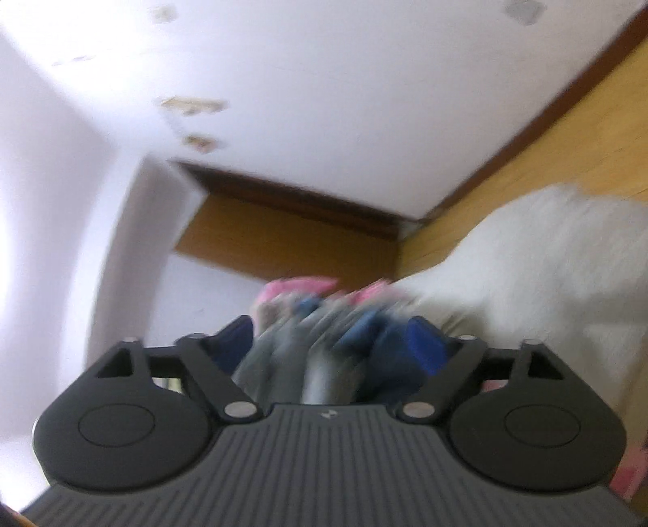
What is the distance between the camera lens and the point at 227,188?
2.511 m

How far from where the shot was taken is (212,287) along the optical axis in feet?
9.064

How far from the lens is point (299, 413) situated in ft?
0.186

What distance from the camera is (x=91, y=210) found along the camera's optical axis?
6.550ft

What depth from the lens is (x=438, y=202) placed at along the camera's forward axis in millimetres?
1689

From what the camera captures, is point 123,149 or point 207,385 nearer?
point 207,385

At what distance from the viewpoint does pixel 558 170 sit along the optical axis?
75.0 cm

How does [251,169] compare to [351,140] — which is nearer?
[351,140]

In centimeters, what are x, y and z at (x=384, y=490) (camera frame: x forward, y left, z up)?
(3.5, -0.9, -3.7)

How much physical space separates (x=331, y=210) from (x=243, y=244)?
0.812 metres

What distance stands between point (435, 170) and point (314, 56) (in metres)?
0.796

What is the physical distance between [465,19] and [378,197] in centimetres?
135.0

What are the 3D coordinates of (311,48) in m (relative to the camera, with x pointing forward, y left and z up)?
(0.811, 0.056, 0.650)

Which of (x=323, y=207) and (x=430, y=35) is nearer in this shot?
(x=430, y=35)

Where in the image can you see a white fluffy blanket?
[539,260]

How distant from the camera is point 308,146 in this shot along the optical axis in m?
1.472

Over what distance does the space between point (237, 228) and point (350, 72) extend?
6.457ft

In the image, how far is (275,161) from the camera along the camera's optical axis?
1.733 meters
